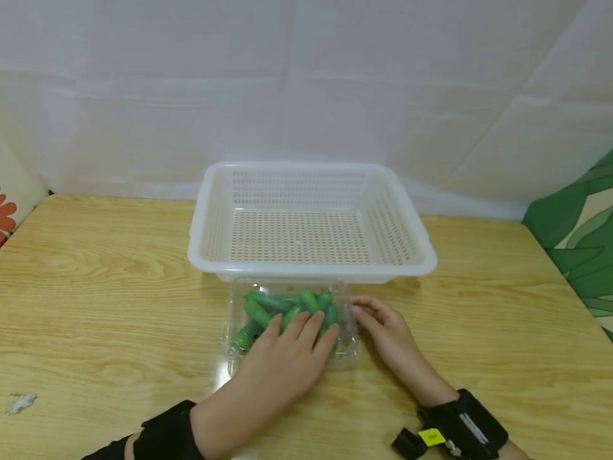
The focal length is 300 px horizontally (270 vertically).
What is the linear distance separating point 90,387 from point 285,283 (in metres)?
0.300

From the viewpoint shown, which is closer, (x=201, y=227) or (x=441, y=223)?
(x=201, y=227)

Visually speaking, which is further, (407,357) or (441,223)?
(441,223)

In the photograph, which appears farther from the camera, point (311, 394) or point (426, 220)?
point (426, 220)

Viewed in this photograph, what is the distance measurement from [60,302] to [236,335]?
307mm

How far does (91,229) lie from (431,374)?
616mm

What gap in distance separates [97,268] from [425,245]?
20.97 inches

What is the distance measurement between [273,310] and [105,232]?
378 mm

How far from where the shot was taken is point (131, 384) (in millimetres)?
366

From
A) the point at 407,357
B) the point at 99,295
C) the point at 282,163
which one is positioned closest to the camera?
the point at 407,357

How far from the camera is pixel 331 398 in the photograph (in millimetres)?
396

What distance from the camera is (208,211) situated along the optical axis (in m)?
0.487

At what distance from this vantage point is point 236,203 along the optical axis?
600 millimetres

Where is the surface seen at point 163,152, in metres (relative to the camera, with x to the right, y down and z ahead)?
(-0.256, -0.154, 0.507)

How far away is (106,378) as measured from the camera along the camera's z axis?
364mm

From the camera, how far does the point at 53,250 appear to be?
1.597 feet

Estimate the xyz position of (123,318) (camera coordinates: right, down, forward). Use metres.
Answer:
(-0.279, 0.150, 0.423)

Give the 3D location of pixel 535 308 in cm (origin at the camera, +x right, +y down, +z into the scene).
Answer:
(34.6, 13.3, 52.1)

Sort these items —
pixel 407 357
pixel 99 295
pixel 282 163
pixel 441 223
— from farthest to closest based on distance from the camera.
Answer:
1. pixel 441 223
2. pixel 282 163
3. pixel 99 295
4. pixel 407 357

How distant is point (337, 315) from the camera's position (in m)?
0.444

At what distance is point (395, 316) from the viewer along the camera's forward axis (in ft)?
1.382

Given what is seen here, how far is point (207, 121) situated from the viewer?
0.473 meters

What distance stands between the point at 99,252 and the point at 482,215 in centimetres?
74.7
